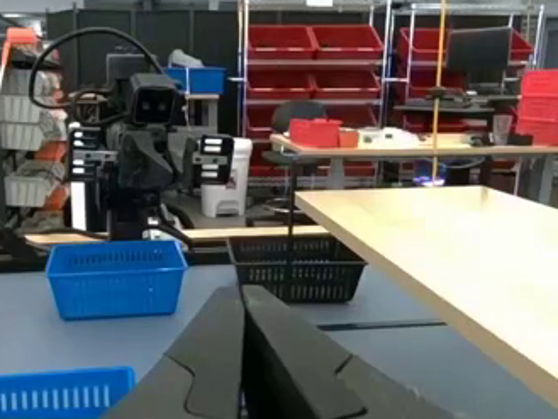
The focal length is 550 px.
The depth at pixel <397, 341> is 0.55 m.
Looking through the camera, pixel <546, 148> is about 2.59 m away.
The distance of pixel <546, 148> from pixel <267, 204> is about 1.64 m.
Of pixel <195, 391> and pixel <450, 124>, the camera is farther from pixel <450, 124>.
Measured from the camera, pixel <265, 348> is 0.08 m away.
The camera is separated from pixel <267, 204> by 3.66 m.
Pixel <541, 24> lies at roughly 4.26 m from the camera.
